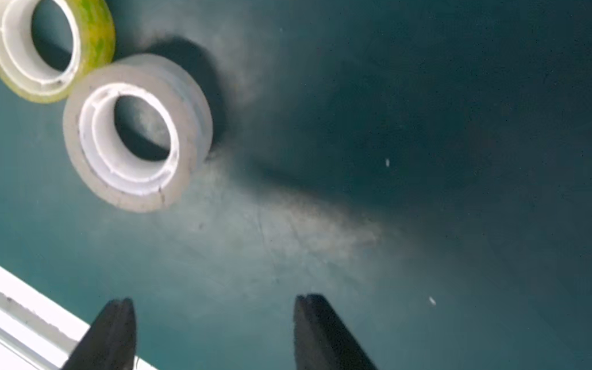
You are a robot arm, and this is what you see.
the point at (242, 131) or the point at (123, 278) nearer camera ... the point at (242, 131)
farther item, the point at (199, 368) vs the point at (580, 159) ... the point at (199, 368)
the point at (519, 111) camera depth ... 4.9 inches
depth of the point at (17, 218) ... 5.9 inches
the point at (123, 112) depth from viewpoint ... 5.1 inches
